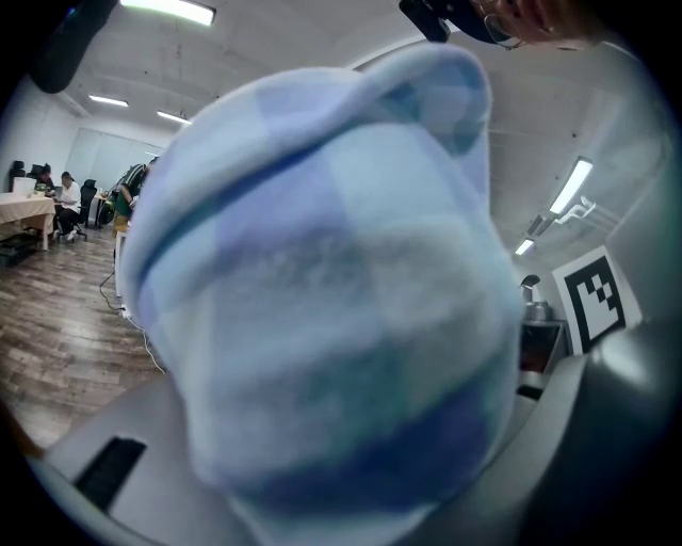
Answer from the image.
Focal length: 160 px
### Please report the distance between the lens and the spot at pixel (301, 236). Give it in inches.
3.8 in.

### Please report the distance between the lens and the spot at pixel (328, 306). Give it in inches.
3.3 in.

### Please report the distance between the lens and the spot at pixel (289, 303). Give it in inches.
3.4 in.

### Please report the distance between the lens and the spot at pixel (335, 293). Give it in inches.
3.4 in.

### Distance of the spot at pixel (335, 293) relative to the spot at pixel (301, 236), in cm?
4.1 cm.

